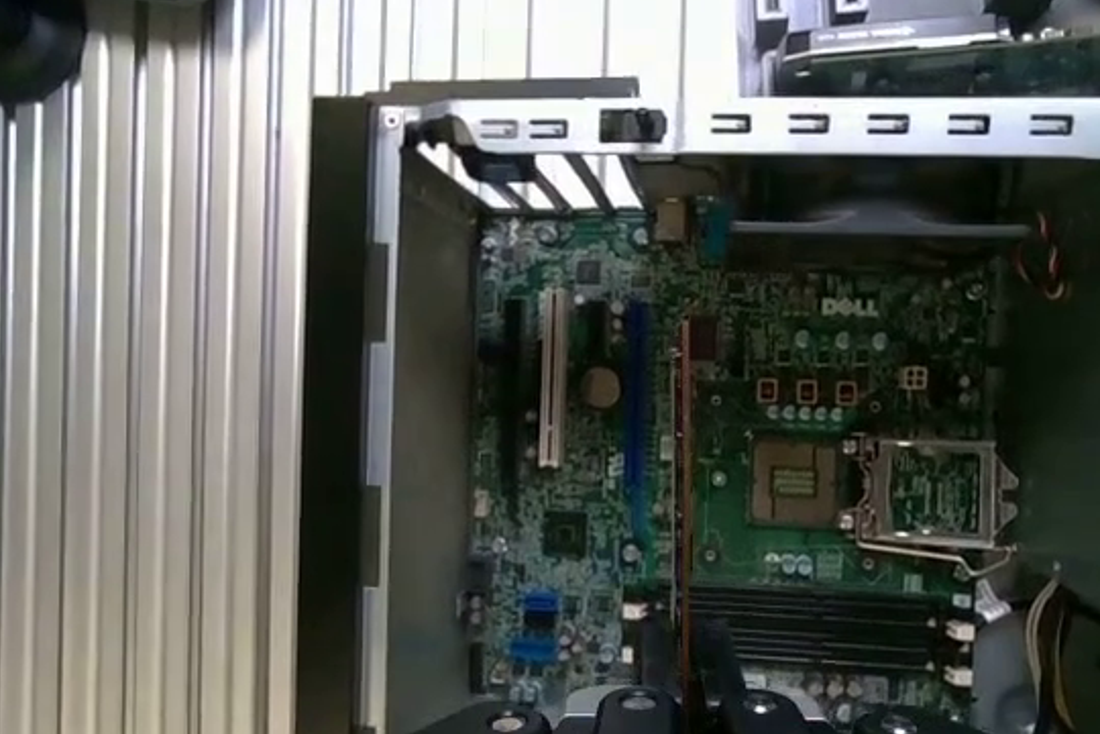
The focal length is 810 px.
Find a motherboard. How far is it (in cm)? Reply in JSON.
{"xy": [842, 480], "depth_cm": 38.0}
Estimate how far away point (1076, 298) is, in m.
0.298
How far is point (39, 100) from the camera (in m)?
0.449
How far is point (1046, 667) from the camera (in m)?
0.375
